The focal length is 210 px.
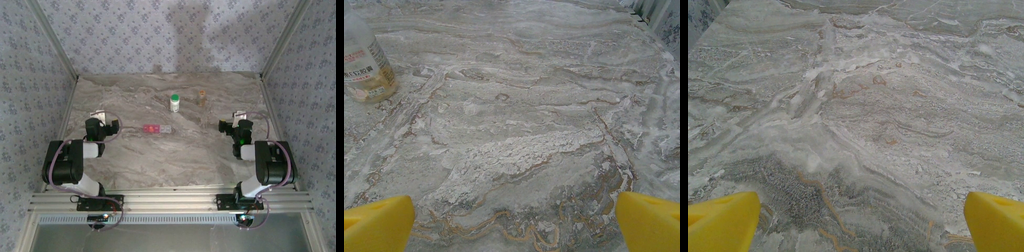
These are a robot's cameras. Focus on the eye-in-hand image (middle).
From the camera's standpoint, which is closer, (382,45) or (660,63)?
(660,63)

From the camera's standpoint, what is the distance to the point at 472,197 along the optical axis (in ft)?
0.503

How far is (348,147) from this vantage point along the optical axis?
7.06 inches

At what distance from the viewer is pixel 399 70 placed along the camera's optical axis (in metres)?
0.248

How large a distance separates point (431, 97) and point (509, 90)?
0.275ft

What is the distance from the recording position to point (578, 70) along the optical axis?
0.250m

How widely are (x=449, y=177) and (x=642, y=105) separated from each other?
20.3cm

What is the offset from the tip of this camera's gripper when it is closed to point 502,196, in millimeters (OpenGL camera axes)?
(-9, -17, -61)

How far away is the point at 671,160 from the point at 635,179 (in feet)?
0.135

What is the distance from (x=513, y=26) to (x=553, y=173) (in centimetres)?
24.6

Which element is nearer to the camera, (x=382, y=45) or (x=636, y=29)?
(x=382, y=45)

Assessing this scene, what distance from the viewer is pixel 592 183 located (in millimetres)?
161

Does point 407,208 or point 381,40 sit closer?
point 407,208

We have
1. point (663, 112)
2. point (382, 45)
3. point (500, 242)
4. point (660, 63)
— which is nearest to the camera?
point (500, 242)

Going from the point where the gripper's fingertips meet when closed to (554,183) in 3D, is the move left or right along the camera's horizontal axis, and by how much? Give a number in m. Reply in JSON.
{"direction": "right", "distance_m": 0.032}

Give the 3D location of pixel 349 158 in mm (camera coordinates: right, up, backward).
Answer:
(-138, -27, -172)

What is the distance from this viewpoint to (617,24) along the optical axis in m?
0.326

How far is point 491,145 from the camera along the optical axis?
18.2cm

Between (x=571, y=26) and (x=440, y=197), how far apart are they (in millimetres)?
305

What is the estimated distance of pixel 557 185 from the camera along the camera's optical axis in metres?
0.160

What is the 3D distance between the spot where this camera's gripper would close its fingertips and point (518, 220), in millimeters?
59

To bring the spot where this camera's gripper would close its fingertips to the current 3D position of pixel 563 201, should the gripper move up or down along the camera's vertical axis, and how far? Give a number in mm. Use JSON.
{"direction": "down", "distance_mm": 21}

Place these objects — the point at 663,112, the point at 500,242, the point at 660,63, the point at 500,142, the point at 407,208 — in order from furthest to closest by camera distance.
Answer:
the point at 660,63 > the point at 663,112 > the point at 500,142 > the point at 500,242 > the point at 407,208

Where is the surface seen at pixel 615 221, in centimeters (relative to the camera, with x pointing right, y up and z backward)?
(7.3, -6.7, -14.3)

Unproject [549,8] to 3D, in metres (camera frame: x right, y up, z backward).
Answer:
(0.065, 0.210, -0.361)

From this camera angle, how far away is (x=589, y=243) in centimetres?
13.5

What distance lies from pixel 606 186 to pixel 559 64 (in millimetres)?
159
